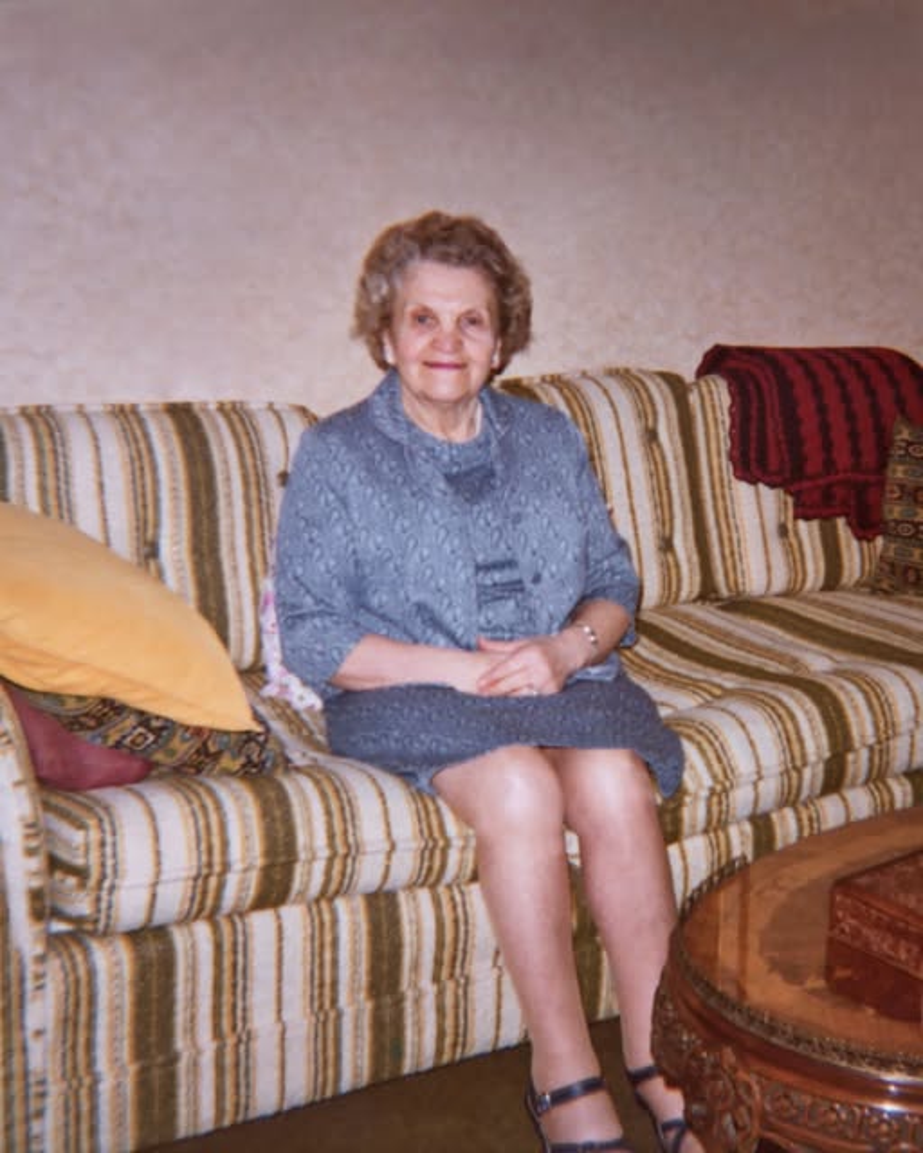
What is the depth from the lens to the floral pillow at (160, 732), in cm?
168.8
